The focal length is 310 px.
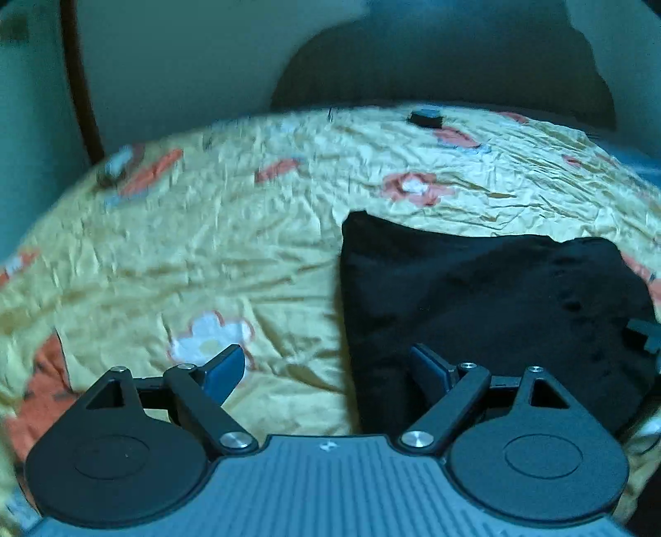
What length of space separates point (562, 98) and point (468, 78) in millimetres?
664

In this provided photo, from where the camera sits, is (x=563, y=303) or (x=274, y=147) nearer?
(x=563, y=303)

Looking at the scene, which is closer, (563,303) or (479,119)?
(563,303)

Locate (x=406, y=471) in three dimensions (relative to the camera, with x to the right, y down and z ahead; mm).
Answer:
(15, 37, 49)

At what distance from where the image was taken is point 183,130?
3.303 ft

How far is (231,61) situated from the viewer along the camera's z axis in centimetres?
88.1

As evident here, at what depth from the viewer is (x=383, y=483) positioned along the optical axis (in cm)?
4.6

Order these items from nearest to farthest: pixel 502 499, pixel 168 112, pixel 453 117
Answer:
pixel 502 499 < pixel 453 117 < pixel 168 112

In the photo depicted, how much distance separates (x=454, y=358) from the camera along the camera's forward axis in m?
0.154

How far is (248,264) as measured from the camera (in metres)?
0.260

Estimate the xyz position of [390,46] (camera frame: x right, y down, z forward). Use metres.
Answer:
(0.232, -0.848, 0.905)

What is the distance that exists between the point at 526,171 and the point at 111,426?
0.545m

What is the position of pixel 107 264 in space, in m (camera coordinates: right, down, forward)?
(-0.242, -0.011, 0.277)

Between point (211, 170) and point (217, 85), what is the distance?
0.743m

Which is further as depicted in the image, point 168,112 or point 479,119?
point 168,112

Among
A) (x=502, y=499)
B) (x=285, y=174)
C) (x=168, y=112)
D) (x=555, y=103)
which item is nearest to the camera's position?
(x=502, y=499)

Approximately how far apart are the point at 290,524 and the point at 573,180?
578mm

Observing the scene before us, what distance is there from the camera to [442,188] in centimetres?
35.2

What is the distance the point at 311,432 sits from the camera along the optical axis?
5.70 inches

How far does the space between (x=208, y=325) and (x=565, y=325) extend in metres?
0.247

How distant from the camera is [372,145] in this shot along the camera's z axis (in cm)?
47.8

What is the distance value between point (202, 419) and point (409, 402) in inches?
4.00

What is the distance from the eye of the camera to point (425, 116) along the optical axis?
23.19 inches
